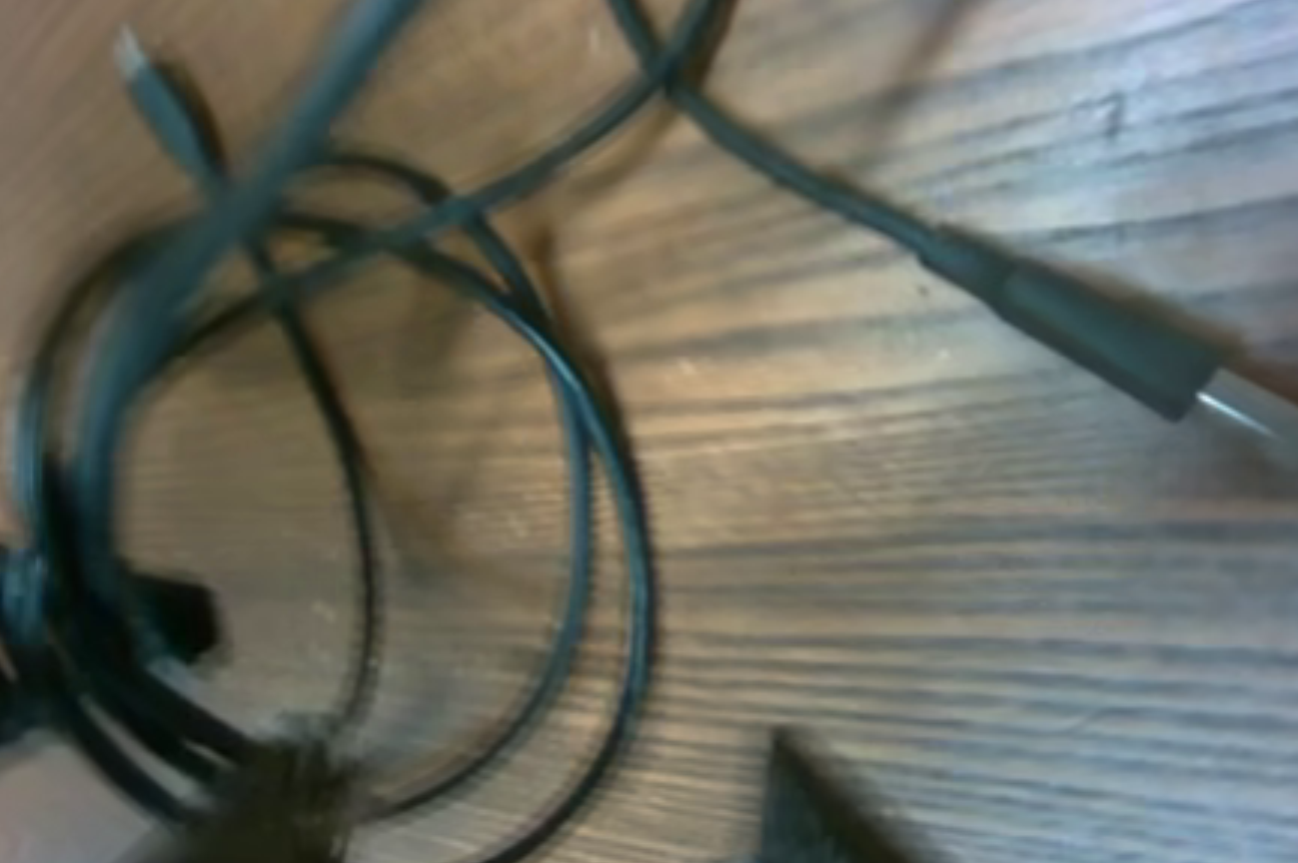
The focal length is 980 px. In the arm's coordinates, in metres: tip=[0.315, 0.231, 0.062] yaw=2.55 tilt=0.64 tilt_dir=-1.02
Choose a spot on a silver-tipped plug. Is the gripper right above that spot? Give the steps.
Silver-tipped plug: at (1293, 432)
Spot straight below the gripper: (817, 569)
Error right in the image ≈ 0.057 m
Error up in the image ≈ 0.028 m
Image right, in the arm's axes = (cos(yaw), sin(yaw)) = (cos(2.55), sin(2.55)) = (-0.830, 0.558)
Image up, in the arm's axes = (-sin(yaw), cos(yaw)) = (-0.558, -0.830)
Move = error right × image right + error up × image up = 0.057 × (-0.830, 0.558) + 0.028 × (-0.558, -0.830) = (-0.063, 0.009) m
New position = tip + move = (0.315, 0.231) + (-0.063, 0.009) = (0.252, 0.240) m
Distance to move = √((-0.063)² + 0.009²) = 0.064 m
Lined up (within 0.02 m)? 0.064 ≥ 0.02, so no
